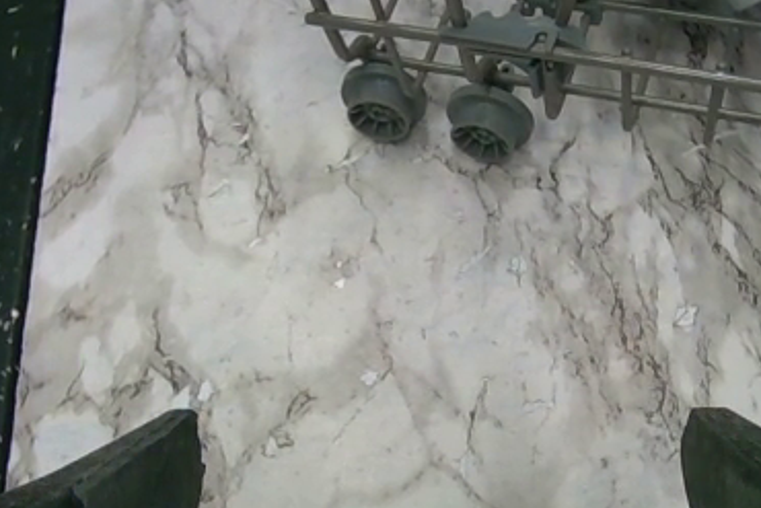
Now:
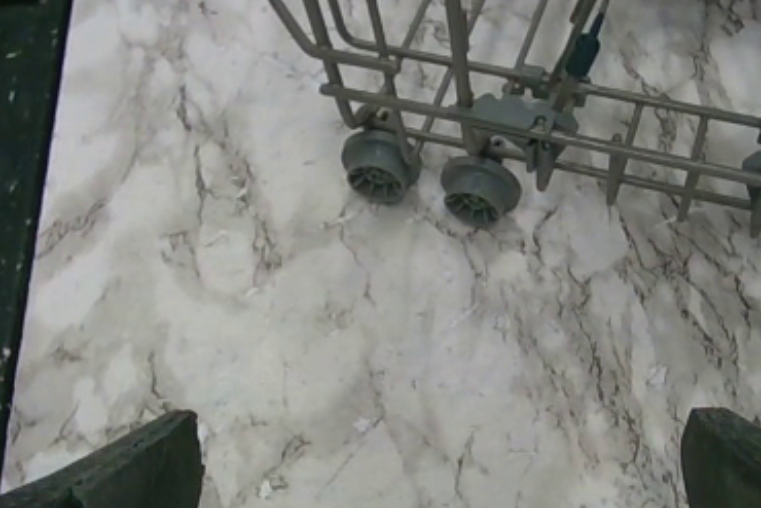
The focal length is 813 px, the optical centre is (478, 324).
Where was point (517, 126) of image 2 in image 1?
[516, 45]
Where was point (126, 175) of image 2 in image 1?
[128, 127]
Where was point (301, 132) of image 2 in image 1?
[304, 72]
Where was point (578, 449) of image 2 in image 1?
[599, 398]
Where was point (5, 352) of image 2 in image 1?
[13, 314]
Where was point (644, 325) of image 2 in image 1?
[671, 263]
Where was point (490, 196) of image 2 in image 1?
[498, 128]
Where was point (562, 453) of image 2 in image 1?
[581, 403]
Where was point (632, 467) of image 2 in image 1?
[658, 417]
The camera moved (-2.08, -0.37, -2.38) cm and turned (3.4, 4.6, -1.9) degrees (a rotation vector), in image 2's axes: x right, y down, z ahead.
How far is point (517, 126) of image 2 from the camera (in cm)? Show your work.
In image 1: (516, 45)
Lens distortion: small
Corrected for the turn = (516, 45) rotated by (-3.4, -4.6, 1.9) degrees = (459, 98)
Parallax in x = 459 - 517 = -58 px
Pixels from centre = 459 - 478 = -19 px
Depth = (focal length * move right - pixels from centre * move ahead) / parallax = (813 * (-2.08) - (-19) * (-2.38)) / (-58) = (-1691.04 - 45.22) / (-58) = -1736.26 / (-58) = 29.9 cm
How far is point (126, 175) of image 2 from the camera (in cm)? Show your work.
In image 1: (128, 127)
Lens distortion: small
Corrected for the turn = (128, 127) rotated by (-3.4, -4.6, 1.9) degrees = (59, 158)
Parallax in x = 59 - 126 = -67 px
Pixels from centre = 59 - 478 = -419 px
Depth = (focal length * move right - pixels from centre * move ahead) / parallax = (813 * (-2.08) - (-419) * (-2.38)) / (-67) = (-1691.04 - 997.22) / (-67) = -2688.26 / (-67) = 40.1 cm
